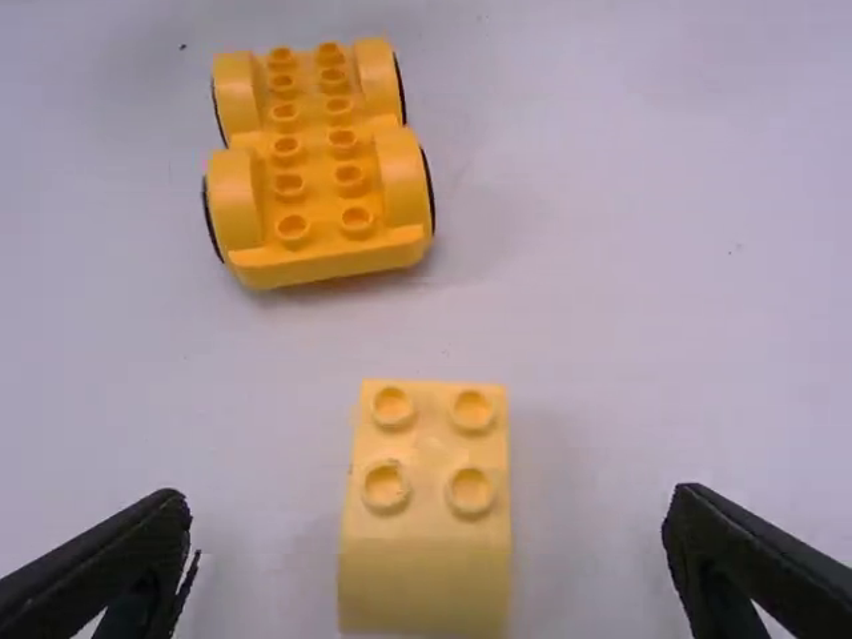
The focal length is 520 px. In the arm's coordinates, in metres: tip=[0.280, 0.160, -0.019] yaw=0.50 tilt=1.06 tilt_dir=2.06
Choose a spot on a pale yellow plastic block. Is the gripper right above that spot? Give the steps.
Pale yellow plastic block: at (424, 566)
Spot straight below the gripper: (431, 517)
Offset right in the picture ≈ -0.001 m
Offset up in the picture ≈ -0.008 m
Picture right, in the arm's axes = (cos(yaw), sin(yaw)) = (cos(0.50), sin(0.50)) = (0.878, 0.479)
Picture up, in the arm's axes = (-sin(yaw), cos(yaw)) = (-0.479, 0.878)
Move = offset right × picture right + offset up × picture up = -0.001 × (0.878, 0.479) + (-0.008) × (-0.479, 0.878) = (0.003, -0.008) m
Goal = tip + move = (0.280, 0.160) + (0.003, -0.008) = (0.283, 0.152) m
Distance to move = √(0.003² + (-0.008)²) = 0.009 m
Lined up (within 0.02 m)? 0.009 < 0.02, so yes
